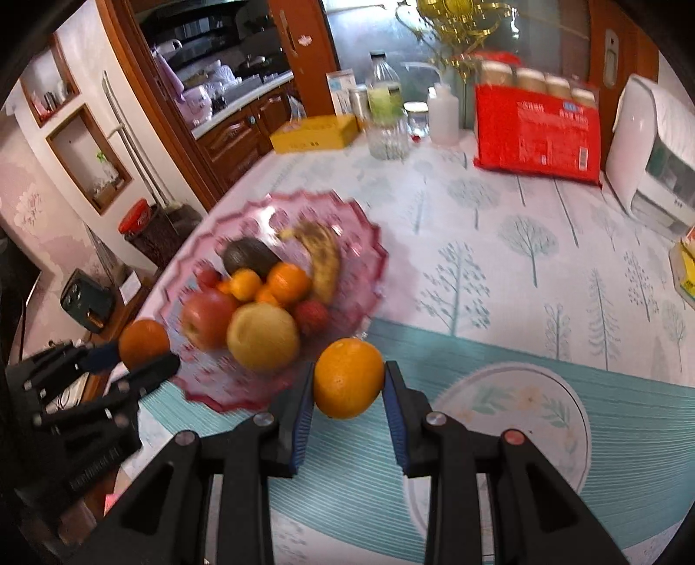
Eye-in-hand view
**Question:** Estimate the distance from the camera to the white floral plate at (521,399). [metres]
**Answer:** 0.205

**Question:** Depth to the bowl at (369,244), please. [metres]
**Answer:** 0.255

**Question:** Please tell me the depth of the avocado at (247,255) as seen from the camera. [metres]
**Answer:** 0.293

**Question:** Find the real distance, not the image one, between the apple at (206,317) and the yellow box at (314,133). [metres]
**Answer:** 0.446

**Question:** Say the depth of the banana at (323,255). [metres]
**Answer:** 0.272

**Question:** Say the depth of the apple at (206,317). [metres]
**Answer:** 0.237

